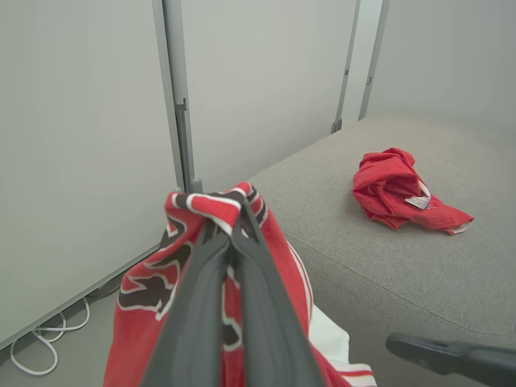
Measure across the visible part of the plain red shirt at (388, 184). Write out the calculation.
Actual size ≈ 17.5 cm
Edge pixels: (363, 158), (432, 230)
Size in pixels = sqrt((432 - 363)^2 + (230 - 158)^2) = 100 px
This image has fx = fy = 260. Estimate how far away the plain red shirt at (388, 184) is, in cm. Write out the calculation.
Distance = focal length * actual size / size in pixels = 260 * 17.5 / 100 = 45.5 cm
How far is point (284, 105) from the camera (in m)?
1.101
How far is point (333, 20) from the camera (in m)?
1.150
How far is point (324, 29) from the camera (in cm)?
111.7
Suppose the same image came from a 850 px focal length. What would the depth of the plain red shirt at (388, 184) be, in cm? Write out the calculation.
Distance = focal length * actual size / size in pixels = 850 * 17.5 / 100 = 148.8 cm
